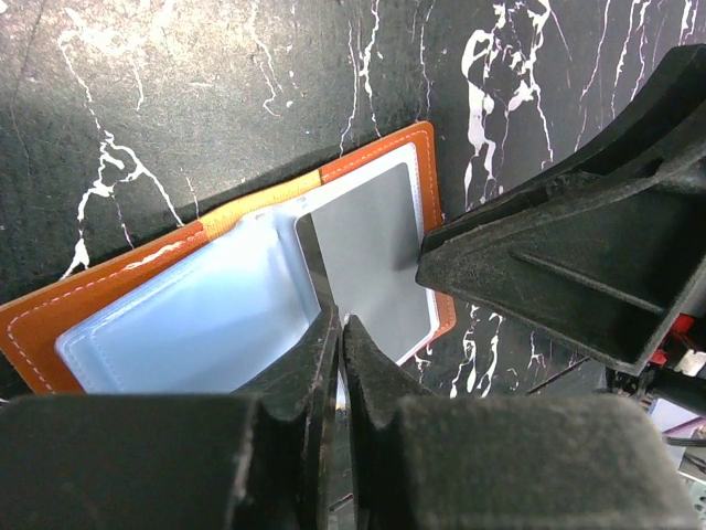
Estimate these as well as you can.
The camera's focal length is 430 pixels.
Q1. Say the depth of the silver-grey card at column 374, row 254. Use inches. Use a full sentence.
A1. Seen from the camera, the silver-grey card at column 374, row 254 lies at a depth of 6.9 inches.

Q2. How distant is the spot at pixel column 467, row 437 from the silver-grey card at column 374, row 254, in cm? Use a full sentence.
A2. The distance of the silver-grey card at column 374, row 254 from the spot at pixel column 467, row 437 is about 14.4 centimetres.

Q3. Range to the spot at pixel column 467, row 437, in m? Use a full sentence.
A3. Relative to the camera, the spot at pixel column 467, row 437 sits at a depth of 0.032 metres.

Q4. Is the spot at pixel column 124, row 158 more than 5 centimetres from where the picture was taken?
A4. yes

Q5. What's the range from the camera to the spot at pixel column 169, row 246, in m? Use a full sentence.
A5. The spot at pixel column 169, row 246 appears at a camera distance of 0.131 metres.

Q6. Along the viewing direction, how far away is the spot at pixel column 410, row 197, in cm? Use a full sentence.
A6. The spot at pixel column 410, row 197 sits 18.0 centimetres from the camera.

